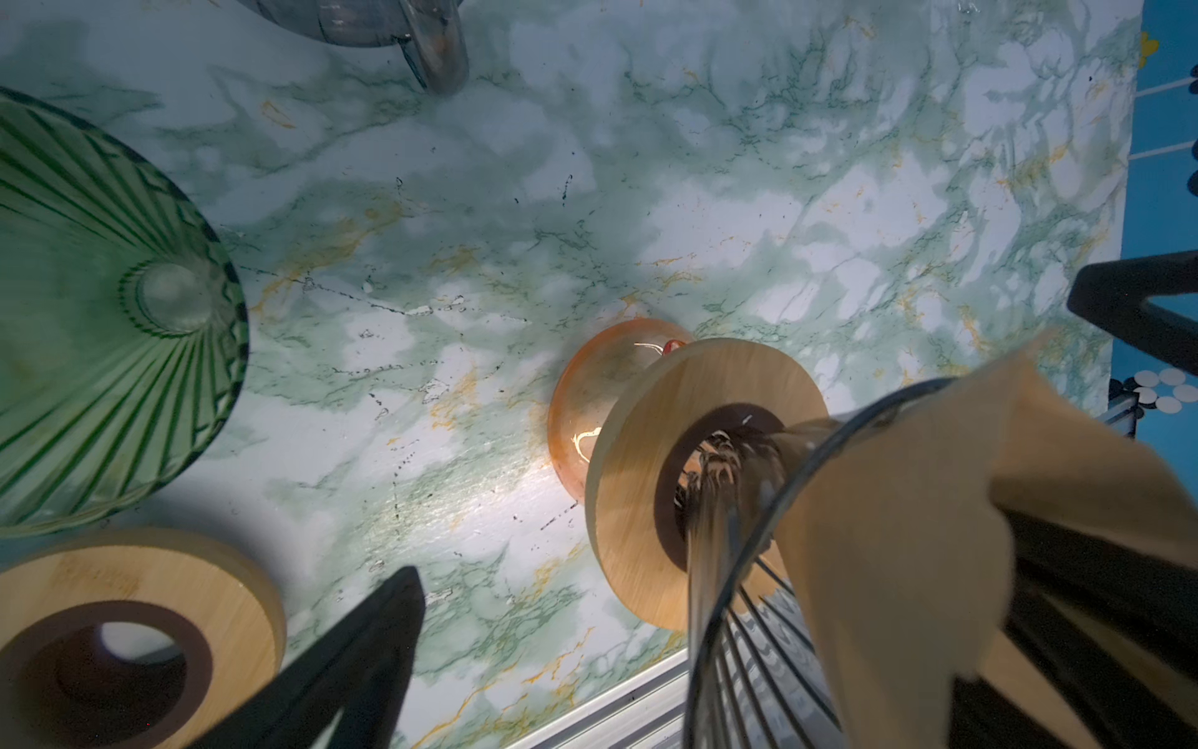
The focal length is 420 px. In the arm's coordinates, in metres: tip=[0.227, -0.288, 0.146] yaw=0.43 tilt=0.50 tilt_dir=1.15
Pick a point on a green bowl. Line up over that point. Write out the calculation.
Green bowl: at (126, 376)
Going straight down, the gripper lands at: (621, 588)
Gap right in the image ≈ -0.133 m
Gap up in the image ≈ 0.034 m
Image right, in the arm's axes = (cos(yaw), sin(yaw)) = (cos(0.43), sin(0.43)) = (0.909, 0.417)
Image up, in the arm's axes = (-sin(yaw), cos(yaw)) = (-0.417, 0.909)
Move = gap right × image right + gap up × image up = -0.133 × (0.909, 0.417) + 0.034 × (-0.417, 0.909) = (-0.135, -0.025) m
New position = tip + move = (0.227, -0.288) + (-0.135, -0.025) = (0.092, -0.313) m
Distance to move = √((-0.135)² + (-0.025)²) = 0.137 m
Lined up before moving (within 0.02 m)? 0.137 ≥ 0.02, so no
